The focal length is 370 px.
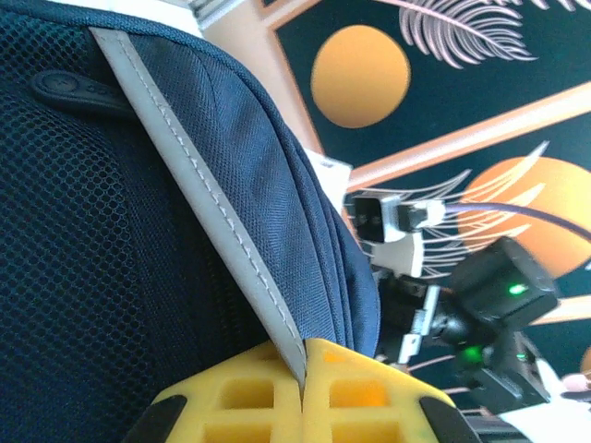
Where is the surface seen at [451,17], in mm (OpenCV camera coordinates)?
(255, -333, 586)

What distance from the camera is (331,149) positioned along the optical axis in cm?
73.5

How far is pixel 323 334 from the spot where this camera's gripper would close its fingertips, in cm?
1.1

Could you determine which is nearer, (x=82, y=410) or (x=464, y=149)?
(x=82, y=410)

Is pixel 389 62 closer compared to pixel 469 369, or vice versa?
pixel 469 369

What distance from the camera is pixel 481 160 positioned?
633 mm

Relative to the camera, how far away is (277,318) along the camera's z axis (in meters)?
0.077

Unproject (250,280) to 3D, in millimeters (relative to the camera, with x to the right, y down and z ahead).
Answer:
(-9, 12, 79)

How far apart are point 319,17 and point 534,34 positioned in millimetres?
351

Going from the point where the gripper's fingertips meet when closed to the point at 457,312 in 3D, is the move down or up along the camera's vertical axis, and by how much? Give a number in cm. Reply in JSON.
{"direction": "down", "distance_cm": 4.7}

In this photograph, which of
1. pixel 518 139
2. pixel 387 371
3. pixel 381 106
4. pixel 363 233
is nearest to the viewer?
pixel 387 371

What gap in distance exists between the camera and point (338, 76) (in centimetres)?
68.6

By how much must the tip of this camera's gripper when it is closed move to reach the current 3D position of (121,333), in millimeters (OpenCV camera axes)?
(-48, -5, 3)

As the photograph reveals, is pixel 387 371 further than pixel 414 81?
No

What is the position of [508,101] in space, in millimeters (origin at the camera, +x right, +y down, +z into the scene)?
(350, -199, 590)

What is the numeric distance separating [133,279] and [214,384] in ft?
0.156

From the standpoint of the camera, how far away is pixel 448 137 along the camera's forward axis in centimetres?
64.5

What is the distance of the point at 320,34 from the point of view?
67.4cm

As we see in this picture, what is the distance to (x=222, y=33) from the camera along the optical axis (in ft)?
2.447

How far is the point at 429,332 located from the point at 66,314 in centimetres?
29.1

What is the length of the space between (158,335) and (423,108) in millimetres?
651

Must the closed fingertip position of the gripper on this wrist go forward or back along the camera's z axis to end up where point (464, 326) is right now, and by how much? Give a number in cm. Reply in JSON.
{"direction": "forward", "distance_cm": 24.2}

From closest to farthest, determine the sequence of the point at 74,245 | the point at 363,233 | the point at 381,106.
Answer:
the point at 74,245
the point at 363,233
the point at 381,106

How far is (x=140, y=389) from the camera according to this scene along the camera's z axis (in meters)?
0.096

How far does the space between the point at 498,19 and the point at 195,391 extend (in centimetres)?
69.3

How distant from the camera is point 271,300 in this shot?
0.078m

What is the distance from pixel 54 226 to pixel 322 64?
67.7 centimetres
